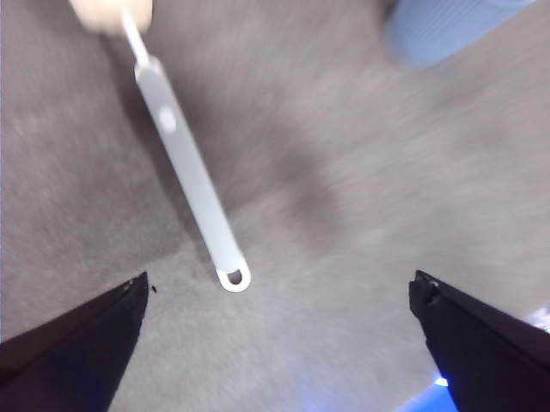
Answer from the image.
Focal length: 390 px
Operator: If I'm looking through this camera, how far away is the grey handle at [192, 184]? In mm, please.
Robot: 260 mm
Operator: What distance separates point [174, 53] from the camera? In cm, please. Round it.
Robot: 29 cm
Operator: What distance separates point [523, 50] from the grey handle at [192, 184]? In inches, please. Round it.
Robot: 13 in
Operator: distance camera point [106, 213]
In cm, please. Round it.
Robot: 26 cm
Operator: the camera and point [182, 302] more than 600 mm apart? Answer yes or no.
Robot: no
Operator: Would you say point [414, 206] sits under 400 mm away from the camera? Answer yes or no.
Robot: yes
